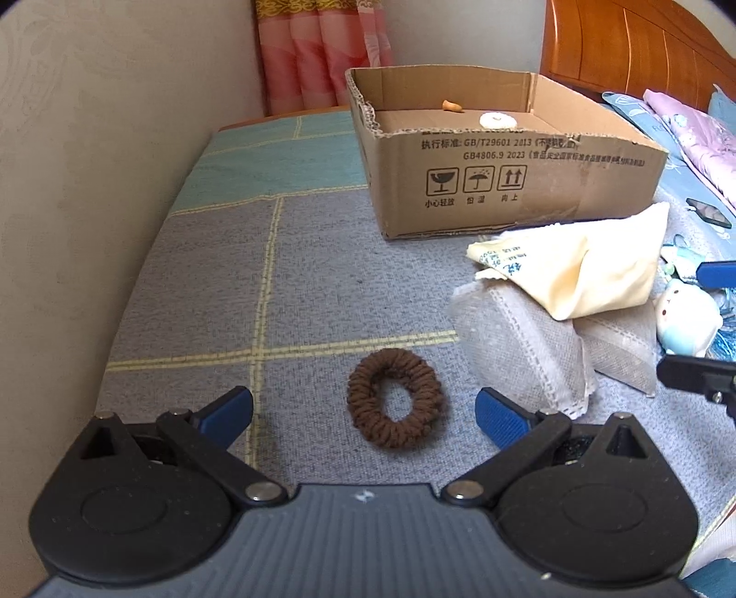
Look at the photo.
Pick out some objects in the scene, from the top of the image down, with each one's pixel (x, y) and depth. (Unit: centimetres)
1. red curtain: [307, 47], 60.6 cm
2. white round object: [489, 120], 30.8 cm
3. cardboard box: [445, 149], 17.4 cm
4. cream cloth: [576, 270], 13.9 cm
5. white mesh pouch: [621, 345], 14.6 cm
6. white mesh pouch: [513, 346], 14.9 cm
7. brown hair tie: [364, 401], 14.2 cm

